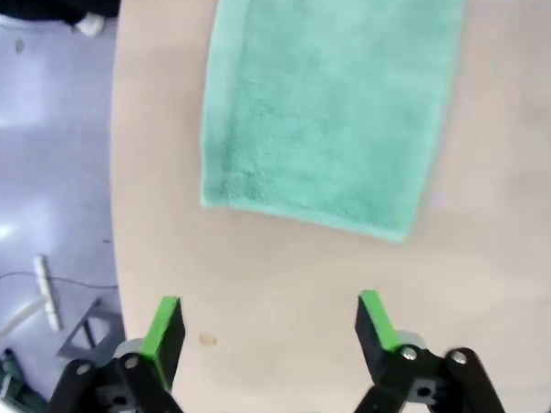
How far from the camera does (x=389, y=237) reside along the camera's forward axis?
0.853 ft

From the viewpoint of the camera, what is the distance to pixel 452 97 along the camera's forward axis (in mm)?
220

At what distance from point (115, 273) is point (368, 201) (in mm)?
1483

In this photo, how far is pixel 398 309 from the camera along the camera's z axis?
27.9 cm

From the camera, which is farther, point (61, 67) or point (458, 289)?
point (61, 67)

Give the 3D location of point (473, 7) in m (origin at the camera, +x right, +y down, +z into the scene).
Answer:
(0.156, -0.157, 0.193)

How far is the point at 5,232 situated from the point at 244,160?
2033mm

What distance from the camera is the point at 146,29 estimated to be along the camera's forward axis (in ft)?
0.783

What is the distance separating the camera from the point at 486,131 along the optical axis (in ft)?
0.729

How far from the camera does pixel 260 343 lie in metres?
0.312

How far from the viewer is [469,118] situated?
22.2 cm

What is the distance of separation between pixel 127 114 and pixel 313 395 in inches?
13.56

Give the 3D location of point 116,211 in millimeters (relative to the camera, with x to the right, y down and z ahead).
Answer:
(-154, 4, 294)

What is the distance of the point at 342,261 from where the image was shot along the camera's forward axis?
0.273 meters

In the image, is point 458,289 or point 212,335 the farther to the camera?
point 212,335

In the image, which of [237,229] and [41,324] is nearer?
[237,229]

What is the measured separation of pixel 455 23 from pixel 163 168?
0.882ft

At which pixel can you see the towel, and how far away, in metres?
(331,106), 0.236 metres
